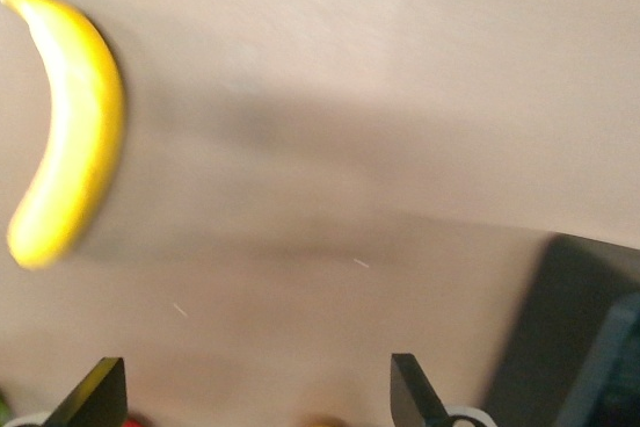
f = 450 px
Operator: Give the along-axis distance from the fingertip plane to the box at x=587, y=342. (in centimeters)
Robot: roughly 8.0 cm
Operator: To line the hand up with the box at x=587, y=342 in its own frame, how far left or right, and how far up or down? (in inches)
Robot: 6.9 in to the right, 1.0 in down
